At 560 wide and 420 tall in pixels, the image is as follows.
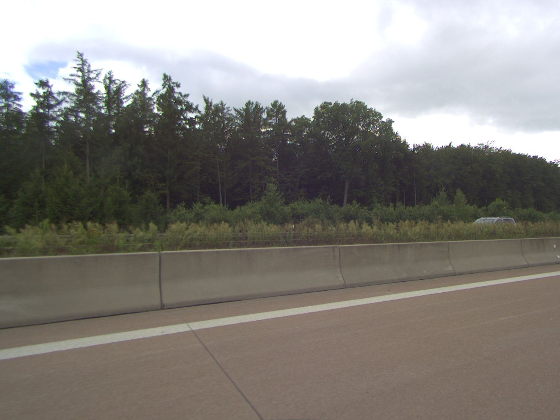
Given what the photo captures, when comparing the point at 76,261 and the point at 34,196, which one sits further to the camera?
the point at 34,196

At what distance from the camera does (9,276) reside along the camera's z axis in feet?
15.1

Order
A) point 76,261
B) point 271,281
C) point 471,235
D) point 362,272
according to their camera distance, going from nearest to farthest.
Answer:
point 76,261
point 271,281
point 362,272
point 471,235

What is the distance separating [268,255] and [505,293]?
4.51 meters

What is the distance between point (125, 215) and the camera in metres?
37.3

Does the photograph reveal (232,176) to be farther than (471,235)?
Yes

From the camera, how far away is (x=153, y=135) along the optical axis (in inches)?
2614

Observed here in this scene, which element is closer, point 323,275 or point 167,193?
point 323,275

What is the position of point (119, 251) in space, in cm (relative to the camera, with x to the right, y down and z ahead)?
(-247, 62, 545)

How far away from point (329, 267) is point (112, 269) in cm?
391

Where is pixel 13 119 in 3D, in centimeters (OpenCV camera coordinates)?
(-4978, -1624, 6712)

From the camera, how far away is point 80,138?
6899cm

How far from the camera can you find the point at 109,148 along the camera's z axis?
5956cm

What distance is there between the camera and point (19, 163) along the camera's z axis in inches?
2270

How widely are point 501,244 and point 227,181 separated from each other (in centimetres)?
6051

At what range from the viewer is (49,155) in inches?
2193

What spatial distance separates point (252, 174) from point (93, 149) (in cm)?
2912

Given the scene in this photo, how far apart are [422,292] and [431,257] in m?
2.20

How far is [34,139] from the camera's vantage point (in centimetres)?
5689

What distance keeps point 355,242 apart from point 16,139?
6690cm

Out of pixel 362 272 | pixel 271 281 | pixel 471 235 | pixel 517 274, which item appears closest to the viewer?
pixel 271 281

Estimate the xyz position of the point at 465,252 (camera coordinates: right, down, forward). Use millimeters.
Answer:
(5033, 1114, 9093)

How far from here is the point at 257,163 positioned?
2811 inches
